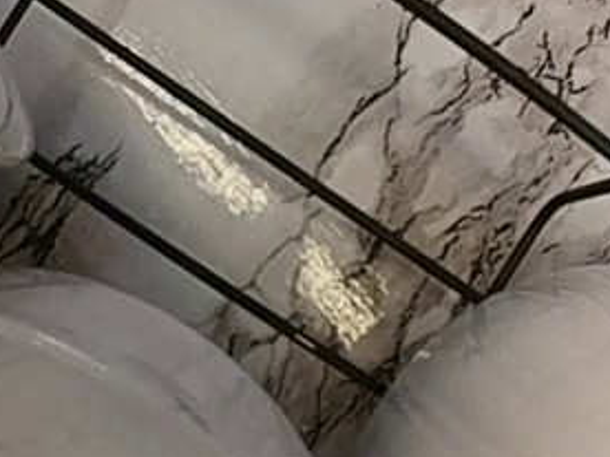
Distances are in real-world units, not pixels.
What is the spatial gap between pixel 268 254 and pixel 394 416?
0.180ft

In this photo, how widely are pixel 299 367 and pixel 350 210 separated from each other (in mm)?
38

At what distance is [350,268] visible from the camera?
6.73 inches

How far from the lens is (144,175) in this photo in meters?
0.169

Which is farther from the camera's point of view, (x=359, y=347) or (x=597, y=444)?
(x=359, y=347)

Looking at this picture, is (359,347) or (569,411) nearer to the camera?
(569,411)

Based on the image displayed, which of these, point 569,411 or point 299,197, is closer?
point 569,411

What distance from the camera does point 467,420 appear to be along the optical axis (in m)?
0.114

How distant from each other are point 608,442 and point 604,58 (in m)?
0.112

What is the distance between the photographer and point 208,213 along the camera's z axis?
0.557 ft

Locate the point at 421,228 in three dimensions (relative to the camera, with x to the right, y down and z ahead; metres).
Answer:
(0.027, 0.000, 0.172)

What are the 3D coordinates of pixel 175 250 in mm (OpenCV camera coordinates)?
(-30, 5, 169)

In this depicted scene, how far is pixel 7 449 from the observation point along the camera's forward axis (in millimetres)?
139

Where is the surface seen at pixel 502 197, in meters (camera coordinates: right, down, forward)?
(0.047, -0.008, 0.173)

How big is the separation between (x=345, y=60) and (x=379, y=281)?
5.2 centimetres

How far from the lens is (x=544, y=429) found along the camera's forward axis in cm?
10.4

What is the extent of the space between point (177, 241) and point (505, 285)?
7.7 cm

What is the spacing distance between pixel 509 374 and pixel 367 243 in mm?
62

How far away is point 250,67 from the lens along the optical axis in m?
0.171

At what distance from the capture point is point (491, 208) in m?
0.173

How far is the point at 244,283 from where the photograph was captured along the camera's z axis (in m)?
0.170
